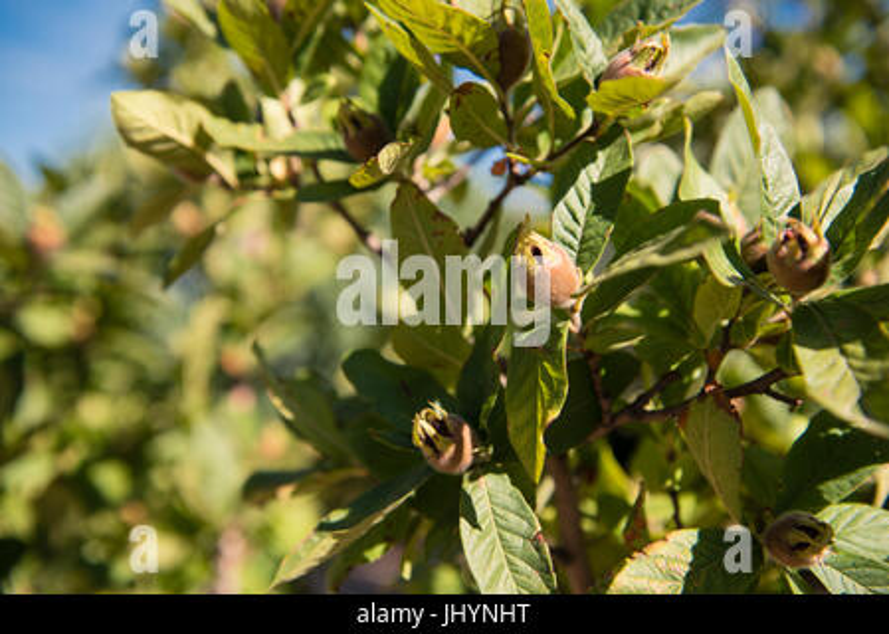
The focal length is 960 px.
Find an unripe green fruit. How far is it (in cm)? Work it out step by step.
Position in the image: (549, 266)
Endpoints: (521, 234), (575, 300)
Size in the image = √((575 - 521)² + (300 - 234)²) = 85 px
Physical size ≈ 3.2 cm
Depth = focal length × physical size / size in the image = 960 × 3.2 / 85 = 36.1 cm
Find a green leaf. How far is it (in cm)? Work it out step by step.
Position in the image: (765, 155)
Endpoints: (727, 50), (773, 236)
Size in the image = √((773 - 727)² + (236 - 50)²) = 192 px
Physical size ≈ 7.6 cm
Depth = focal length × physical size / size in the image = 960 × 7.6 / 192 = 38.0 cm
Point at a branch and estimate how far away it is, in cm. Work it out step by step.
Position in the image: (682, 407)
Endpoints: (589, 436), (787, 375)
Size in the image = √((787 - 589)² + (436 - 375)²) = 207 px
Physical size ≈ 9.1 cm
Depth = focal length × physical size / size in the image = 960 × 9.1 / 207 = 42.2 cm
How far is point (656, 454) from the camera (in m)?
0.51
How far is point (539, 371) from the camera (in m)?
0.36
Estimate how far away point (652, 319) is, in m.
0.43
